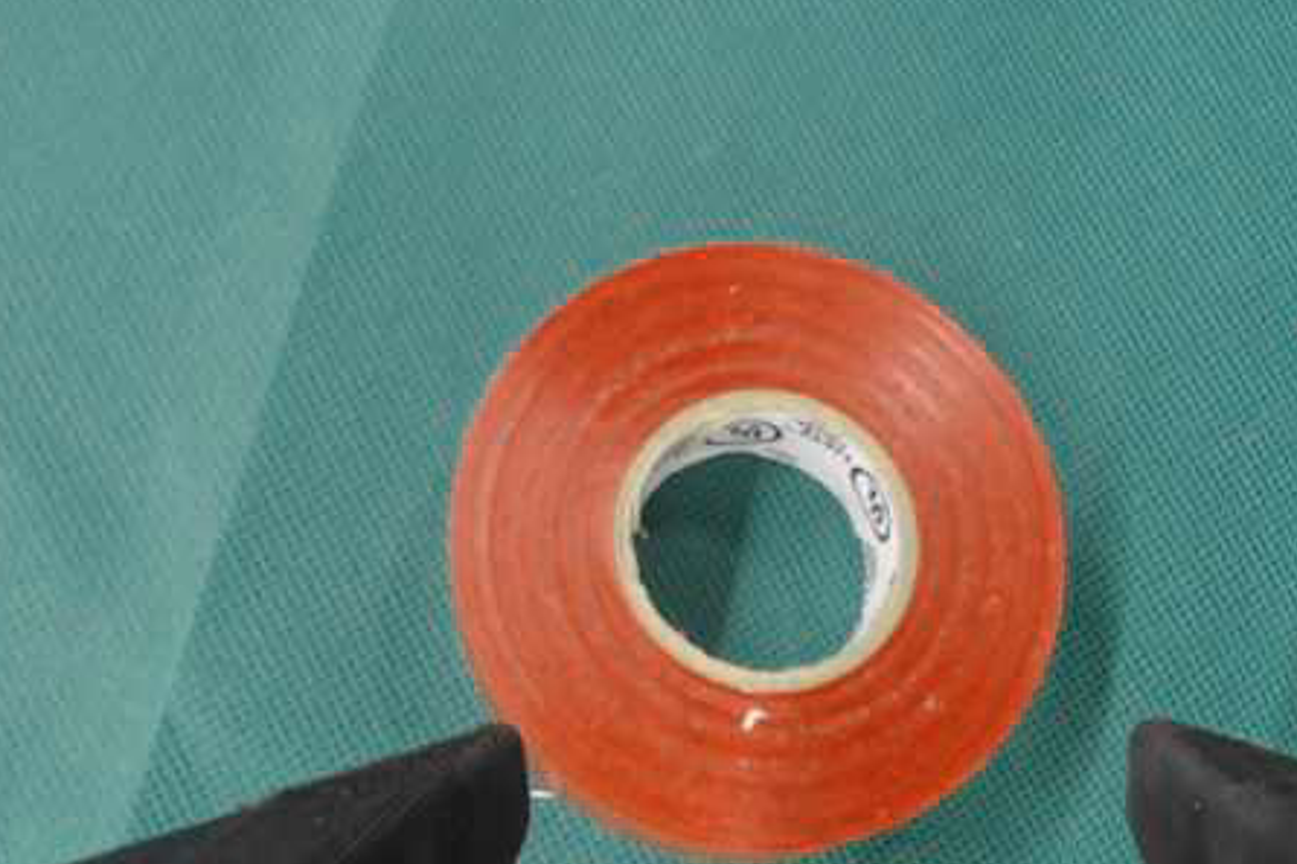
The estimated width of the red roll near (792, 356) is 0.073 meters.
